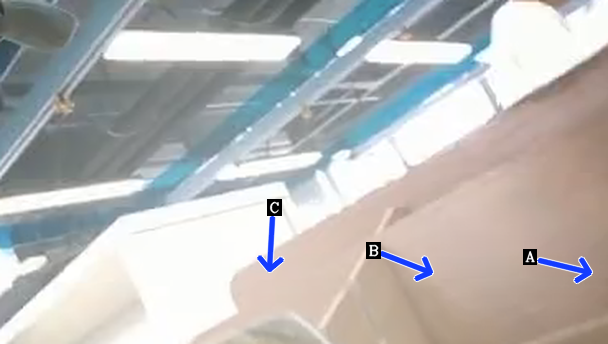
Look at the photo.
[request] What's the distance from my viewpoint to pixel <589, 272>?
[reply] Approx. 21.0 centimeters.
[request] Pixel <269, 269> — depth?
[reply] Approx. 29.5 centimeters.
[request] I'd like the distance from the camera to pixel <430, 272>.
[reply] Approx. 23.2 centimeters.
